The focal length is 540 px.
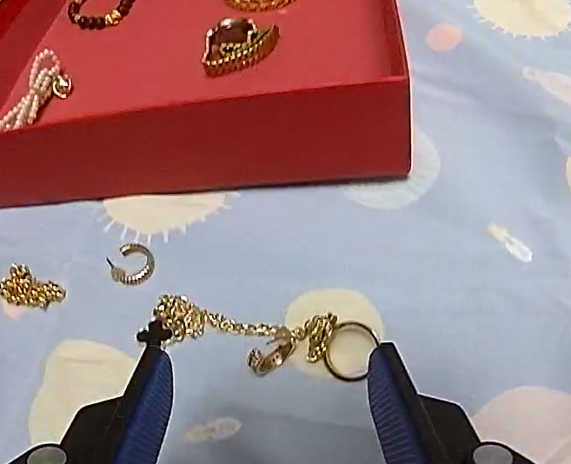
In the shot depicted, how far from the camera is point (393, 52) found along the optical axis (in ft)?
0.739

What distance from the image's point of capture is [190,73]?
278mm

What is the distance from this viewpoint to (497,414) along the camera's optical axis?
0.156 meters

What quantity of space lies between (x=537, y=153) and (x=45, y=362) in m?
0.219

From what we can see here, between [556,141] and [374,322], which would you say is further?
[556,141]

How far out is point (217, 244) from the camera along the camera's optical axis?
21.1 centimetres

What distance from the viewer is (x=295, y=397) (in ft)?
0.563

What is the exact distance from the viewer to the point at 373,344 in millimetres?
178

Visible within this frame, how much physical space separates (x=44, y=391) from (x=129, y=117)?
110 mm

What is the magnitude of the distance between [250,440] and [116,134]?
0.124m

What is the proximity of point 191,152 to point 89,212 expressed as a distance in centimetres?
6.3

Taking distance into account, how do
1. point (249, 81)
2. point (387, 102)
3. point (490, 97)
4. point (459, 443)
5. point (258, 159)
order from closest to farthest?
point (459, 443), point (387, 102), point (258, 159), point (490, 97), point (249, 81)

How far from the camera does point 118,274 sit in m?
0.211

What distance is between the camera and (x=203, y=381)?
0.589ft

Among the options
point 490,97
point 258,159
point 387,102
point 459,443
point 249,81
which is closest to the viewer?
point 459,443

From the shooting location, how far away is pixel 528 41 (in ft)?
0.833

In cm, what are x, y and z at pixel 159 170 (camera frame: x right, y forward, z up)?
(-5.2, 21.5, 2.5)

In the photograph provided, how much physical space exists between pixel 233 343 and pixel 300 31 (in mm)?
179

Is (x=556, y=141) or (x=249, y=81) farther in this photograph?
(x=249, y=81)

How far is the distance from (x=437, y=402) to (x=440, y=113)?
0.168 m

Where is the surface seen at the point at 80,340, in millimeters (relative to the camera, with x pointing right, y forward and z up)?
(-80, 195, -43)

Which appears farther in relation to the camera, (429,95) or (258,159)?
(429,95)

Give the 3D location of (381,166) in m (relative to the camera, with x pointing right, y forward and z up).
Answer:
(0.038, 0.205, 0.025)
